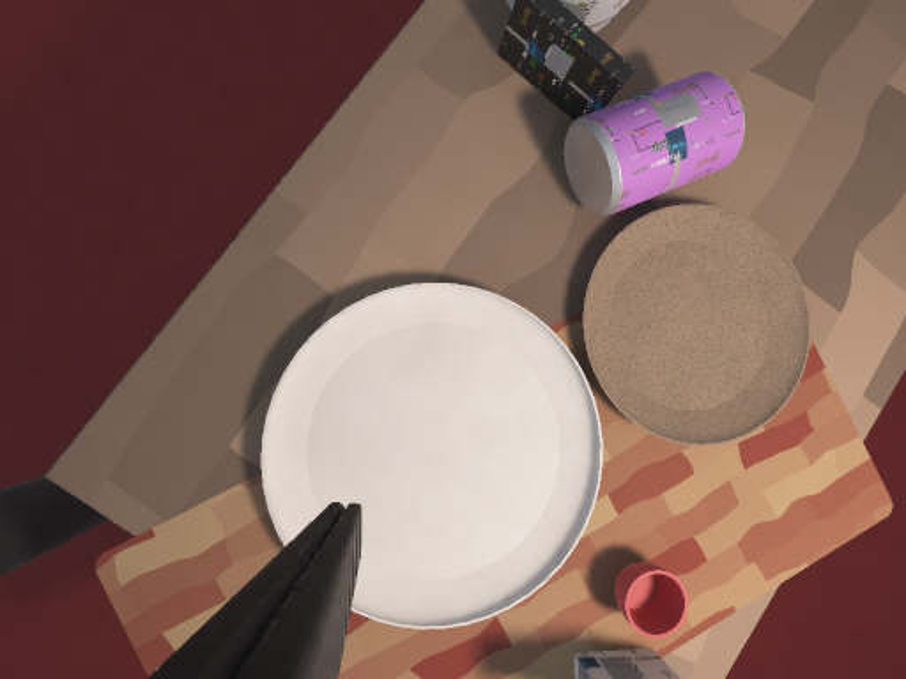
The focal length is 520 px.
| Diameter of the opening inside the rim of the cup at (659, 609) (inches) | 1.7 |
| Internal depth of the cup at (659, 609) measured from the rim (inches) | 1.1 |
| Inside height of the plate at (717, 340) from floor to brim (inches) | 0.6 |
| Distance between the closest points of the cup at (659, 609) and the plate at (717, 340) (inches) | 3.6 |
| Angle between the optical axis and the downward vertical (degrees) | 8 |
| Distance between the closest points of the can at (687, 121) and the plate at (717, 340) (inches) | 0.5 |
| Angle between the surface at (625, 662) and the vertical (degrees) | 0 |
